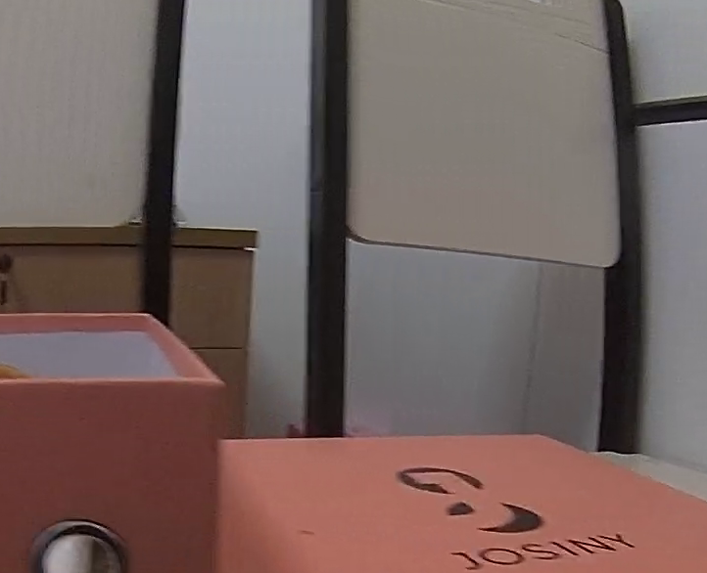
Question: Is pixel (636, 295) nearer to the point the photo was taken from than pixel (373, 239)? Return JSON.
Answer: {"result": false}

Question: From the camera's point of view, which is nearer: pixel (328, 32) or pixel (650, 54)? Return JSON.
Answer: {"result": "pixel (328, 32)"}

Question: Say how far pixel (636, 295) is from pixel (508, 440). [centimetres] Return JSON.
Answer: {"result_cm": 26.2}

Question: As seen in the photo, which lies farther from the camera: pixel (214, 10) or pixel (281, 449)? Return JSON.
Answer: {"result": "pixel (214, 10)"}

